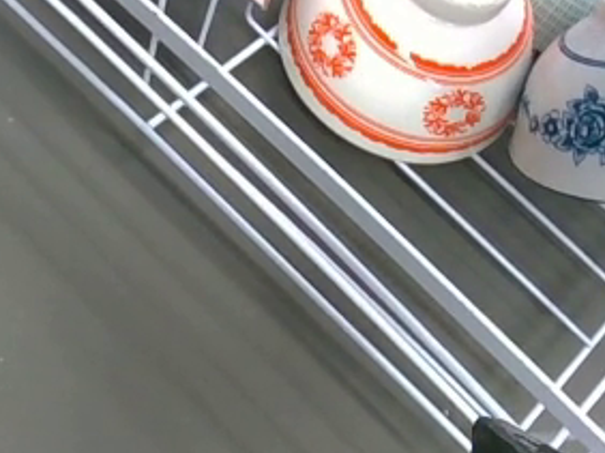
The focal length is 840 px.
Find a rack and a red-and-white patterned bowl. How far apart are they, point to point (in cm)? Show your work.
Rack: pixel (513, 301), depth ≈ 36.8 cm
Red-and-white patterned bowl: pixel (404, 33), depth ≈ 31.9 cm
Gap across the image ≈ 11.7 cm
Depth gap = 36.8 − 31.9 = 4.9 cm
Distance = √(gap across the image² + depth gap²) = √(11.7² + 4.9²) = 12.7 cm
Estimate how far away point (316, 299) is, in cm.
35.3
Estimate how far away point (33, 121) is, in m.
0.36
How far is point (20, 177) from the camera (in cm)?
35.4
